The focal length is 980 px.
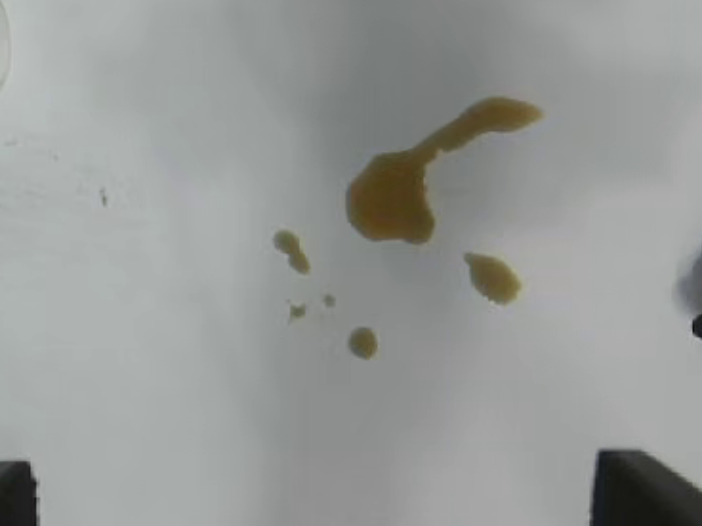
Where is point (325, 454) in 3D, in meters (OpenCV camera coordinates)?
(-0.010, 0.071, 0.360)

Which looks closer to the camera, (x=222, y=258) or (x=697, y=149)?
(x=697, y=149)

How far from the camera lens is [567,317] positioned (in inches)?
12.21

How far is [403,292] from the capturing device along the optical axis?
335mm

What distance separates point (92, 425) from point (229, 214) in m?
0.120

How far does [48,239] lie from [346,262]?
0.463ft

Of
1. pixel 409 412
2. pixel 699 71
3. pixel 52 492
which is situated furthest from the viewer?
pixel 52 492

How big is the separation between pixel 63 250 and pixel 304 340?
0.388 feet

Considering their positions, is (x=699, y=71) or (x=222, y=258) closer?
(x=699, y=71)

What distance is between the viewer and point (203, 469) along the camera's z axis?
0.387 m

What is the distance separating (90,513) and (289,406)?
0.120 metres

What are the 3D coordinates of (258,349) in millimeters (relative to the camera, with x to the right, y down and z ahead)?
(-35, 33, 367)

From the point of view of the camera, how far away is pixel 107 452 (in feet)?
1.345

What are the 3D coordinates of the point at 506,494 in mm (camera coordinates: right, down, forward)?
(52, 77, 329)

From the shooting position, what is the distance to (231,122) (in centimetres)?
35.7

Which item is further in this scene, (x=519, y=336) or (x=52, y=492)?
(x=52, y=492)

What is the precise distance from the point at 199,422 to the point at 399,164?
0.443 feet

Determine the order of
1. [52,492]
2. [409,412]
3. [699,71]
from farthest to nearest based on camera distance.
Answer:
[52,492], [409,412], [699,71]

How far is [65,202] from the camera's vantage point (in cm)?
40.0

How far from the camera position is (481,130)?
1.028ft

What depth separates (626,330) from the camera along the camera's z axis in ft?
0.993

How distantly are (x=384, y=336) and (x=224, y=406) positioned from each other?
3.06 inches

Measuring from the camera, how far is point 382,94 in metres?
0.328
